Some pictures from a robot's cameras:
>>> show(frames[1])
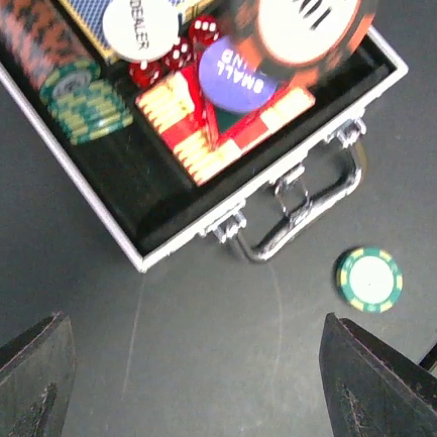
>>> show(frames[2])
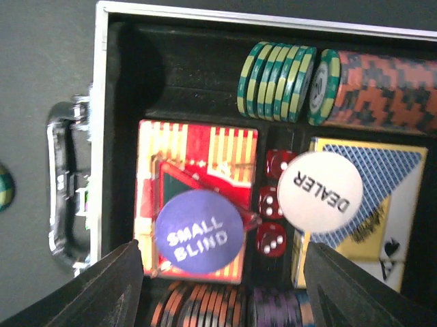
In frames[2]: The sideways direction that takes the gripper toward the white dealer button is right.
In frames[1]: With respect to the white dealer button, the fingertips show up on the right side of the frame.
